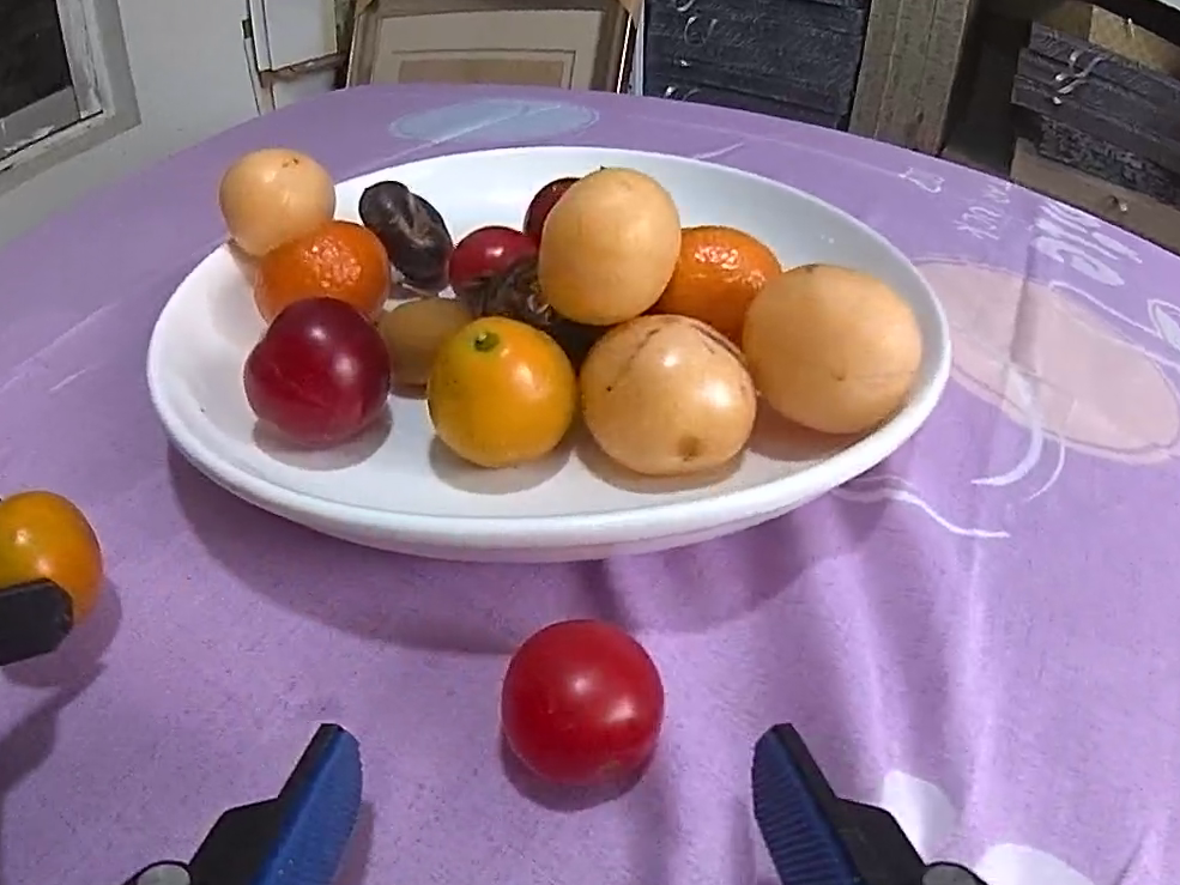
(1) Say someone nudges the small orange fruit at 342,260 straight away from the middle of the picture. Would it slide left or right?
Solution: left
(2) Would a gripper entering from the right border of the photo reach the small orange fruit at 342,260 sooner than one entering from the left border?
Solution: no
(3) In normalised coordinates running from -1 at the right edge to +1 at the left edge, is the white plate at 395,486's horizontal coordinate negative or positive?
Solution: positive
